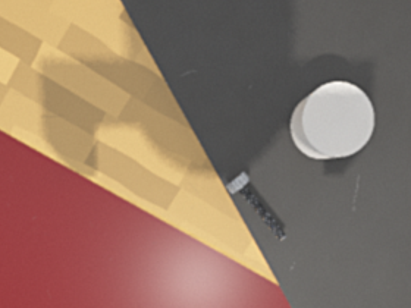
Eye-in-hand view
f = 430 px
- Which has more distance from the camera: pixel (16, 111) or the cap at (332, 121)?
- pixel (16, 111)
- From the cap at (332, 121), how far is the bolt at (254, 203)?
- about 0.054 meters
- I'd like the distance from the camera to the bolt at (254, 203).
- about 0.210 meters
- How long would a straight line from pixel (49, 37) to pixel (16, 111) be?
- about 0.039 meters
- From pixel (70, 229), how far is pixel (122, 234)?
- about 0.118 meters
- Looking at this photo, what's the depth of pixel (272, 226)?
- about 0.210 meters
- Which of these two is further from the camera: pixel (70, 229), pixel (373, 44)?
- pixel (70, 229)
